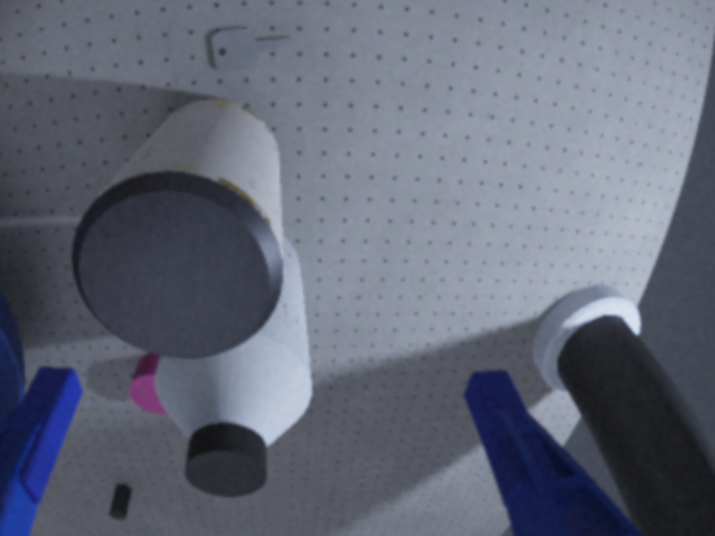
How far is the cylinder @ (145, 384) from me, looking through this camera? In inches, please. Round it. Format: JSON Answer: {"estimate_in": 11}
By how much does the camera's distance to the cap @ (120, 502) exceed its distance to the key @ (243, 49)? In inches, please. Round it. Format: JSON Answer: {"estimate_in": 5}
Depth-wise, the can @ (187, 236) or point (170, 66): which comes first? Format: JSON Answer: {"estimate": "can @ (187, 236)"}
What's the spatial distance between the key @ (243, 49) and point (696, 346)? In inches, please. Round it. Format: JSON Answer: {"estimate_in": 84}
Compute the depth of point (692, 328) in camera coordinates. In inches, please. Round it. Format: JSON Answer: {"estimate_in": 62}
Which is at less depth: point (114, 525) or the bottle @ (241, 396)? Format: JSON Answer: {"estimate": "bottle @ (241, 396)"}
